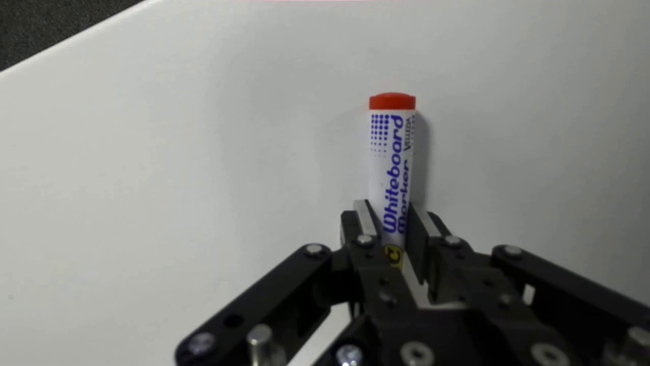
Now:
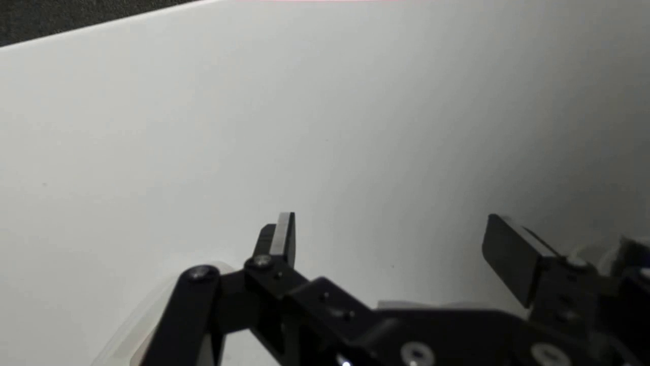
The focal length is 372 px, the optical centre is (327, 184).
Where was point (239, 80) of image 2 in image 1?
[263, 96]
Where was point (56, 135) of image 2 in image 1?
[16, 228]
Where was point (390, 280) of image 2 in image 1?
hidden
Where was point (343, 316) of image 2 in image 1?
on the gripper
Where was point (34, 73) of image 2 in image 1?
out of view
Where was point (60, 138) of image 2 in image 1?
[22, 231]
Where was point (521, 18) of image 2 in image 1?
out of view
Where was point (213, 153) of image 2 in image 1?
[242, 210]
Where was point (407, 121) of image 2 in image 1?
[530, 104]
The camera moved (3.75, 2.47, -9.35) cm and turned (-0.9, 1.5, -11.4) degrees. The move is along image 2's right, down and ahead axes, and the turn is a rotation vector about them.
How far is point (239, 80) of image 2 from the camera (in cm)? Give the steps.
Same point in image 1: (263, 96)
Lens distortion: small
With the camera's turn undone = (263, 96) rotated by (0.9, -1.5, 11.4) degrees = (272, 77)
Disparity in x = 272 - 239 = 33 px
Pixels from centre = 272 - 327 = -55 px
Depth = (focal length · move right - pixels from centre · move ahead) / disparity = (372 · 3.75 - (-55) · (-9.35)) / 33 = (1395 - 514.25) / 33 = 880.75 / 33 = 26.7 cm
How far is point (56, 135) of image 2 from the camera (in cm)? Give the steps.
Same point in image 1: (16, 228)
Lens distortion: small
With the camera's turn undone = (16, 228) rotated by (0.9, -1.5, 11.4) degrees = (-3, 158)
Disparity in x = -3 - 56 = -59 px
Pixels from centre = -3 - 327 = -330 px
Depth = (focal length · move right - pixels from centre · move ahead) / disparity = (372 · 3.75 - (-330) · (-9.35)) / (-59) = (1395 - 3085.5) / (-59) = -1690.5 / (-59) = 28.7 cm
